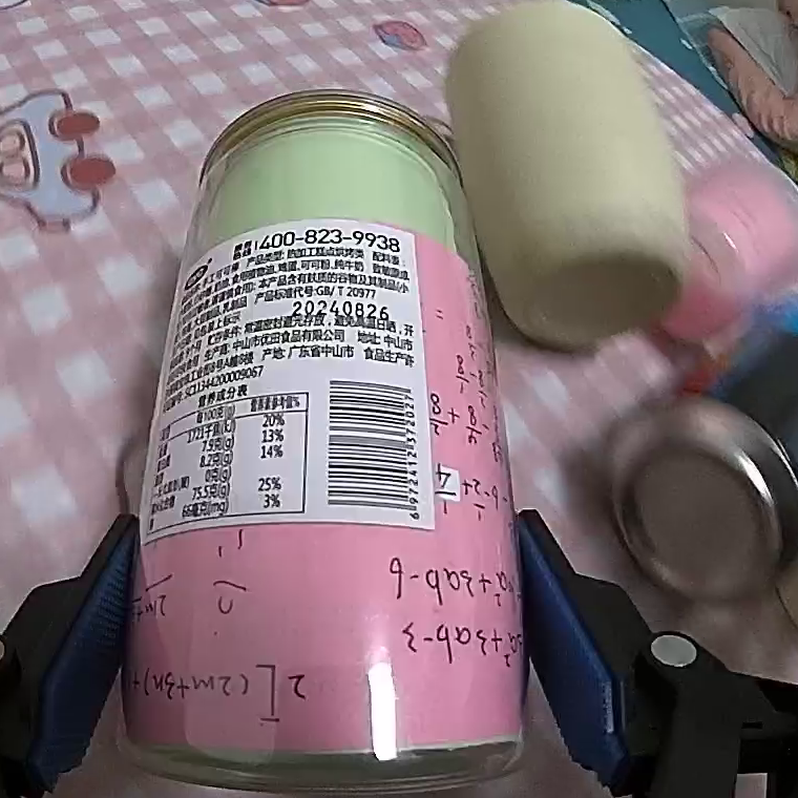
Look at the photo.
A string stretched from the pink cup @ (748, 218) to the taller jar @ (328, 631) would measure 0.215 metres.
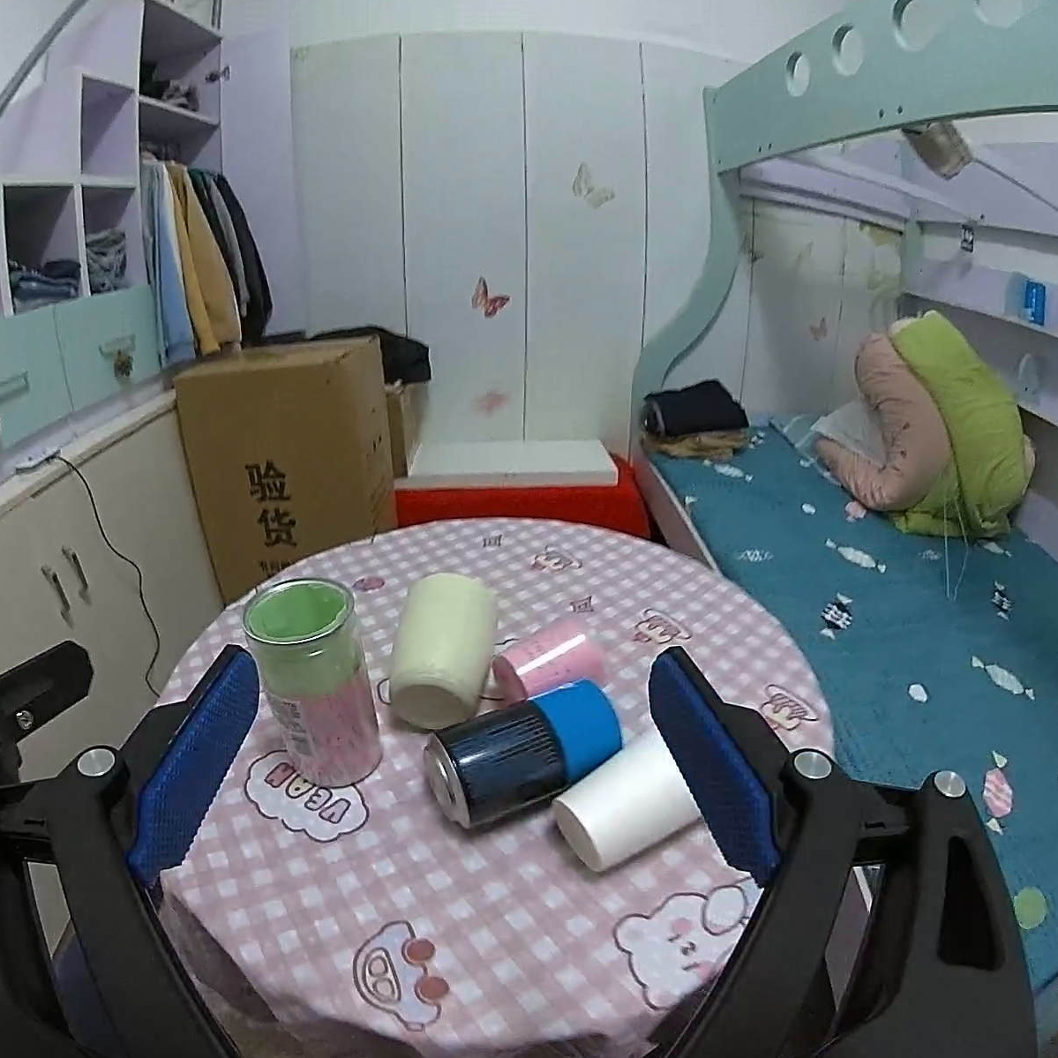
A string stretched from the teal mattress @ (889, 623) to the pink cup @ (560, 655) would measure 0.890 metres.
